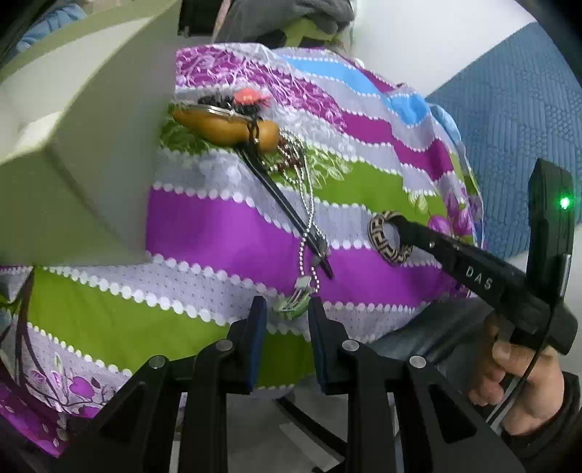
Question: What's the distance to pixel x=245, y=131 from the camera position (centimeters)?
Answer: 14.8 centimeters.

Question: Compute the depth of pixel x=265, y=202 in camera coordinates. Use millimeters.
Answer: 159 millimeters.

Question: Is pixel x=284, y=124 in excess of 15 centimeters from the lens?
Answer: Yes.

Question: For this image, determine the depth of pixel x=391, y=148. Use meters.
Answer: 0.241 meters.

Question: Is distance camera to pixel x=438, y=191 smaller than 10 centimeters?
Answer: No.

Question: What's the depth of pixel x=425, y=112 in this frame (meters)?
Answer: 0.291 meters.

